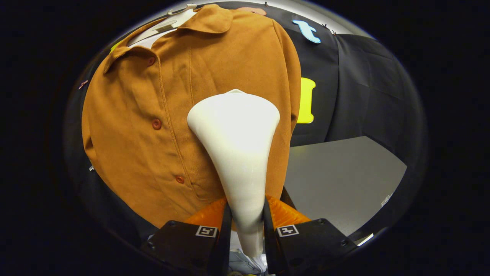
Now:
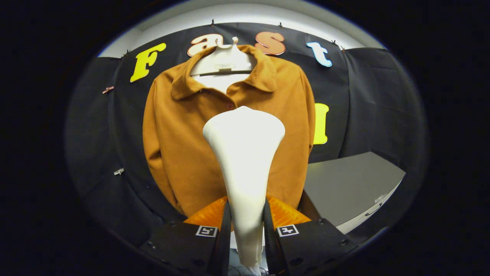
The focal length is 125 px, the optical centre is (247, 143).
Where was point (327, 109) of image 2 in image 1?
[313, 84]
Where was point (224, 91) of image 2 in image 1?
[149, 46]
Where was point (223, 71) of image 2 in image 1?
[162, 30]
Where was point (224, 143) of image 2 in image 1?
moved
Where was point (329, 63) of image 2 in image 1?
[317, 40]
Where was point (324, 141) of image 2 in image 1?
[310, 120]
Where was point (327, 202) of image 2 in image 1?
[318, 208]
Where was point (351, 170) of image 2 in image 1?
[347, 158]
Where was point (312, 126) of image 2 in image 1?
[294, 86]
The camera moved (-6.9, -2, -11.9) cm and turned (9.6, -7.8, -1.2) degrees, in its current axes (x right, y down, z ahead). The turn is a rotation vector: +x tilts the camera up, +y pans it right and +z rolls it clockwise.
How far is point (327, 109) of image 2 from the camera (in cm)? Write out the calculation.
Same point in image 1: (313, 84)
Lens distortion: too large to triangulate
Depth ≈ 76.1 cm
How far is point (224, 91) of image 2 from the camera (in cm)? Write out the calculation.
Same point in image 1: (149, 46)
Lens distortion: too large to triangulate
Depth ≈ 22.7 cm
